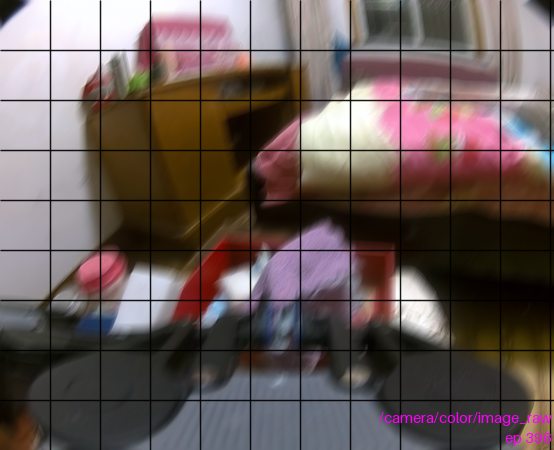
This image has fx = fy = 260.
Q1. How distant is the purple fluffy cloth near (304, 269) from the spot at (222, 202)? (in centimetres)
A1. 91.1 cm

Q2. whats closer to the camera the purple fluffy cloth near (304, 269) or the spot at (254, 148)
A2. the purple fluffy cloth near (304, 269)

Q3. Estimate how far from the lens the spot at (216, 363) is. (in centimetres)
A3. 6.2 cm

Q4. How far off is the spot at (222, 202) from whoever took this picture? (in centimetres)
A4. 101.3 cm

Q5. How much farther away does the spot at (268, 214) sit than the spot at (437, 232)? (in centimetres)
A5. 12.6 cm

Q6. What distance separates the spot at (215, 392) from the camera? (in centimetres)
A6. 5.0 cm

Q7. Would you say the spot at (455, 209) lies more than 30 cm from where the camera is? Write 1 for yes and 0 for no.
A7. 1

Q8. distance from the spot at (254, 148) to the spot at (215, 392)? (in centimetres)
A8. 156.4 cm

